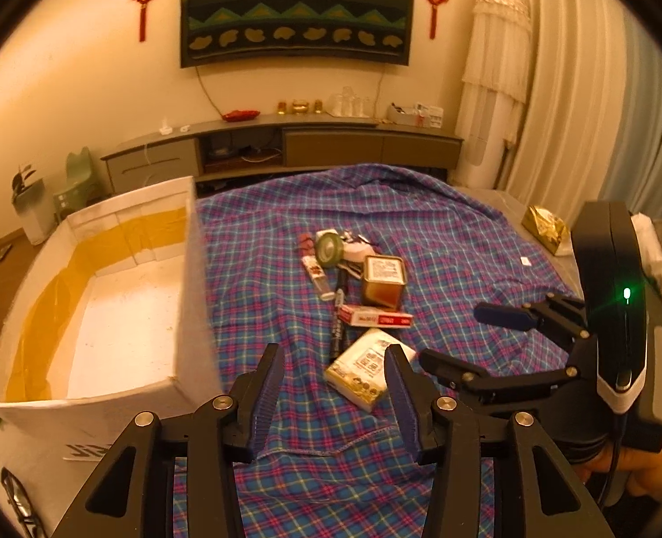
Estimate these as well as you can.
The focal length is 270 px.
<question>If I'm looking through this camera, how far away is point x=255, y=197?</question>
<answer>Its depth is about 0.494 metres.</answer>
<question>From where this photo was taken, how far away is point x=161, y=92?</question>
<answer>Maybe 1.204 metres.</answer>
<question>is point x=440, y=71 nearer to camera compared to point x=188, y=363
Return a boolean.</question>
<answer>False</answer>
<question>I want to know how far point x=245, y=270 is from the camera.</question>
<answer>Looks like 0.352 metres.</answer>
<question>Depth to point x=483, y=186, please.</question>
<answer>It's about 1.709 metres away.</answer>
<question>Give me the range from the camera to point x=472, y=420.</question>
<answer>About 0.063 metres.</answer>
